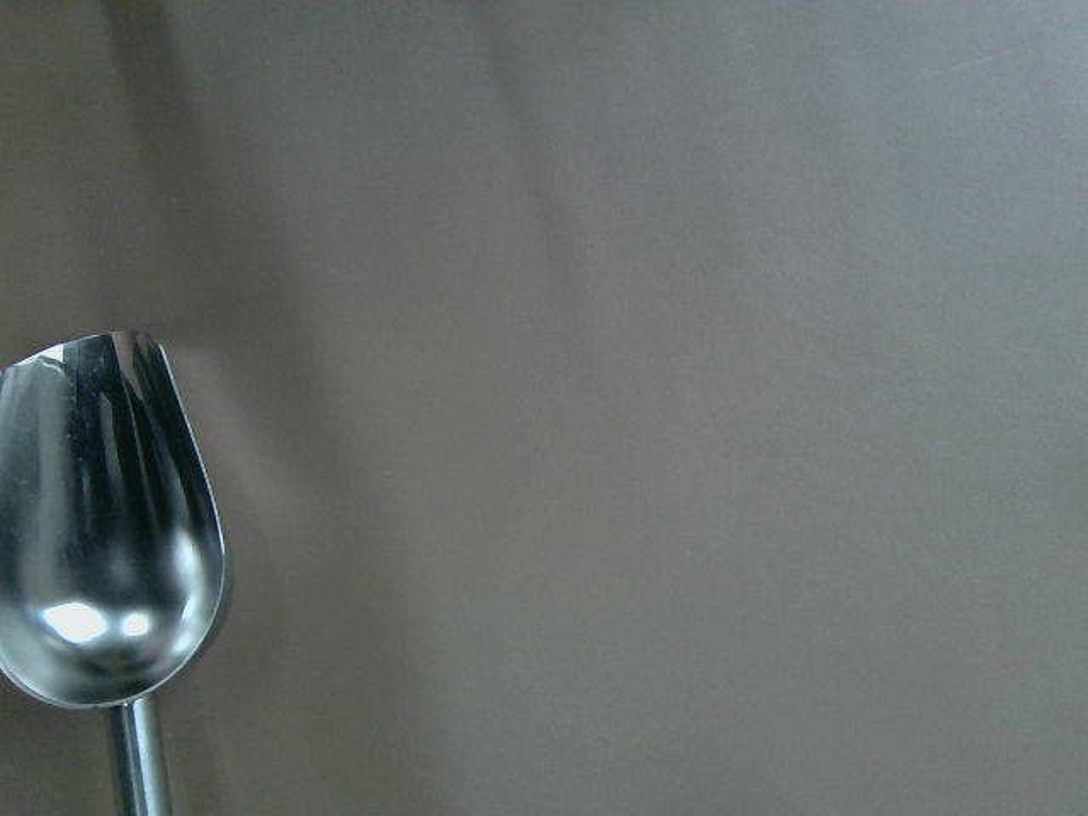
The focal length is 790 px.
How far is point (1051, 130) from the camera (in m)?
0.34
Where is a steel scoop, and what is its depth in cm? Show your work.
Position in the image: (106, 527)
Edges: (114, 334), (114, 782)
Apparent size = 782 - 334 = 448 px
Physical size ≈ 17.2 cm
Depth = focal length · physical size / apparent size = 790 · 17.2 / 448 = 30.3 cm
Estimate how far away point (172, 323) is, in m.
0.33
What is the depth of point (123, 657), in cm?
29.8
